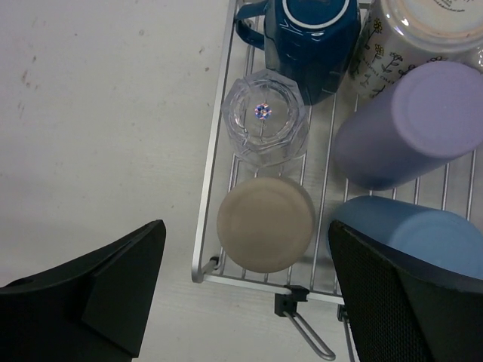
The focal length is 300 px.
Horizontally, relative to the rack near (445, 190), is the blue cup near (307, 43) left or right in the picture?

Left

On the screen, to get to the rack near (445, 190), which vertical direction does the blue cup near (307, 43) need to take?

Down

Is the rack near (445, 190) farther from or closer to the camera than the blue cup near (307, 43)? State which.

Farther

